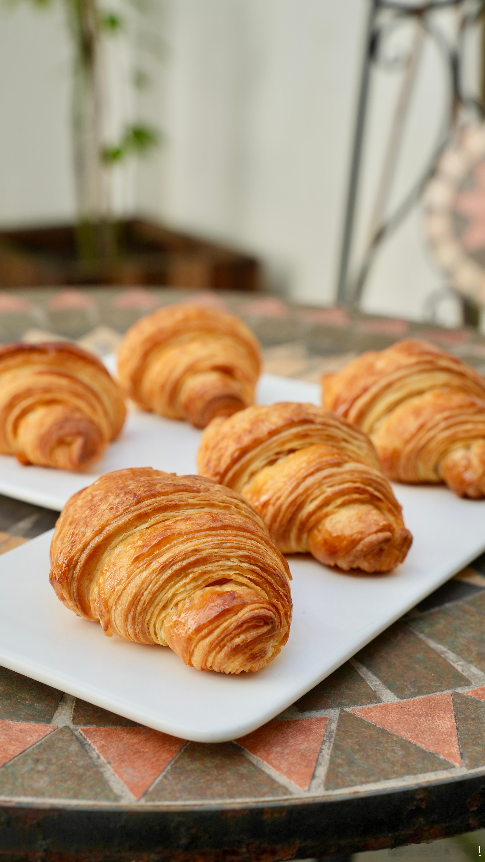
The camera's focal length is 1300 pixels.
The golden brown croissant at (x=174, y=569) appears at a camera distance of 0.533 m.
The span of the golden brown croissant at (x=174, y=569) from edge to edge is 0.073 m.
